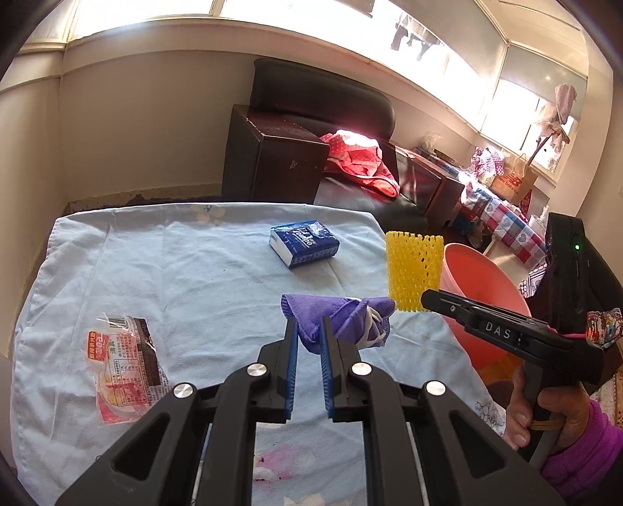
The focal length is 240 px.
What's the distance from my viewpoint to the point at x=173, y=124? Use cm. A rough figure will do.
Around 87 cm.
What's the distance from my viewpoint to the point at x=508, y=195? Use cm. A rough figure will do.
Around 129 cm.
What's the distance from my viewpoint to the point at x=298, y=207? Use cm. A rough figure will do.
Around 37 cm.
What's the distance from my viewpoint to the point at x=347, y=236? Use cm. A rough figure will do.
Around 37 cm.
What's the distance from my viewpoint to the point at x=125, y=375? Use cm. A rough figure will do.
Around 10 cm.
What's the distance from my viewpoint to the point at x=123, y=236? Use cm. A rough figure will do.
Around 24 cm.
